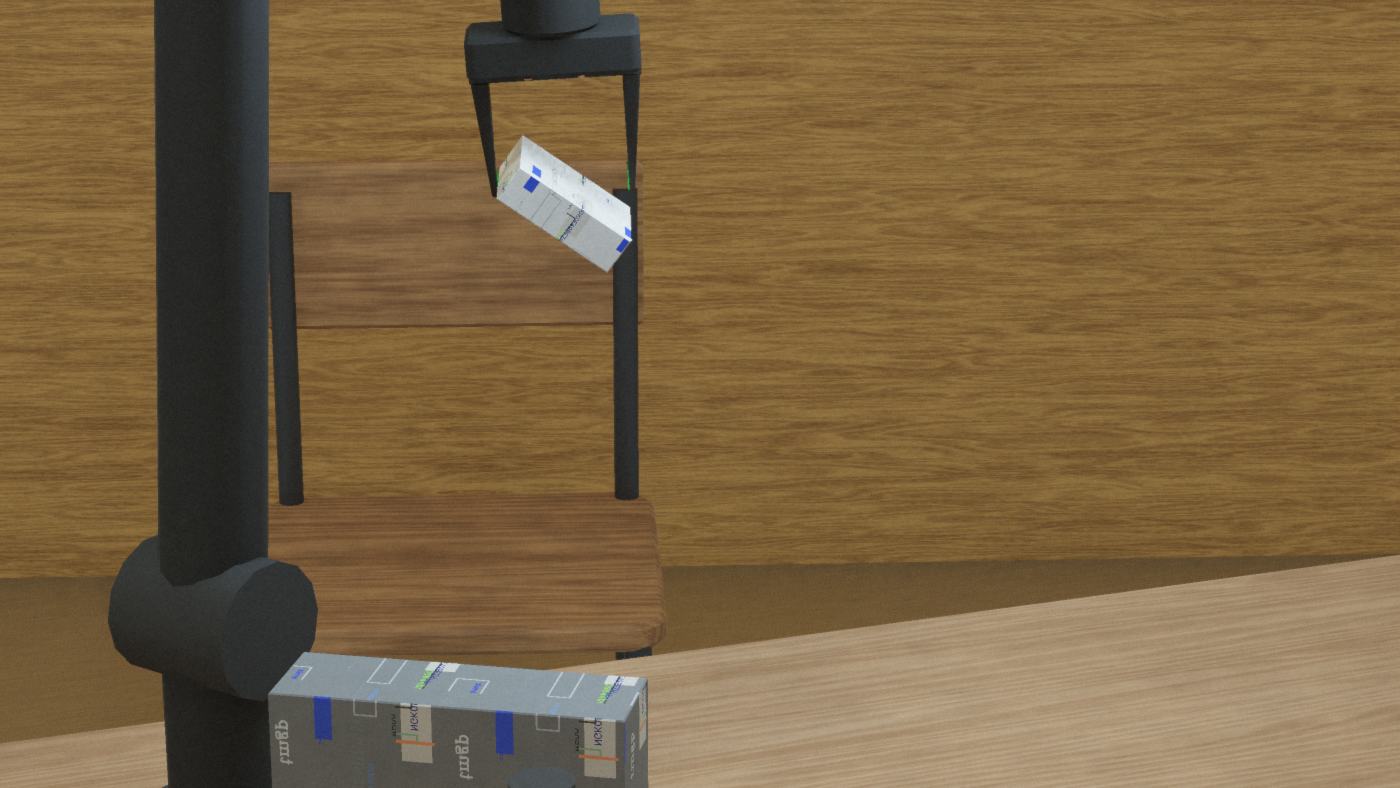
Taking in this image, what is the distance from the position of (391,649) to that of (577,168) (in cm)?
60.0

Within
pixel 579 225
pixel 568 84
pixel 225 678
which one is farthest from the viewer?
pixel 568 84

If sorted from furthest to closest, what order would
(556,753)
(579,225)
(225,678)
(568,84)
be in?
(568,84), (579,225), (225,678), (556,753)

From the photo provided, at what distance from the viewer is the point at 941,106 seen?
418.4 centimetres

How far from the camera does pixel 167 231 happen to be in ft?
5.21

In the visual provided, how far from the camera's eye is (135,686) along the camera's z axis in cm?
391.9

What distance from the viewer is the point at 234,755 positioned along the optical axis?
5.445 feet

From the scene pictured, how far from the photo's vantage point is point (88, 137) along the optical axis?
13.543ft

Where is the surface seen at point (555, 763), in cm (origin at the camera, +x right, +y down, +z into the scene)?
(-7.5, 19.3, 149.8)

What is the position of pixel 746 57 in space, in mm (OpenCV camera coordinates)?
(67, -486, 4147)

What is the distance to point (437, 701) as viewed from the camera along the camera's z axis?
1507 mm

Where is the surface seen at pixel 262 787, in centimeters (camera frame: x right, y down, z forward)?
(-25.6, 23.0, 167.9)

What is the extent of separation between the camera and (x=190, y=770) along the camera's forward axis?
5.454ft

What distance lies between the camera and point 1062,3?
13.612ft

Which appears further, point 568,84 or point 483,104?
point 568,84

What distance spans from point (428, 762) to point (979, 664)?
1.959 ft

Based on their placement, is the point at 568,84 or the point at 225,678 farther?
the point at 568,84

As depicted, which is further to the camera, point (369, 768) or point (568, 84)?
point (568, 84)

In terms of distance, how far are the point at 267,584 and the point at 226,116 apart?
268 mm

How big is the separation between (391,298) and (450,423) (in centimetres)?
110.4

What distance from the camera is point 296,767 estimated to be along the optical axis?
1.53 m

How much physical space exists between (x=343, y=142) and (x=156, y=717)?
0.89 m

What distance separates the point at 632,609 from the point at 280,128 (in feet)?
4.75
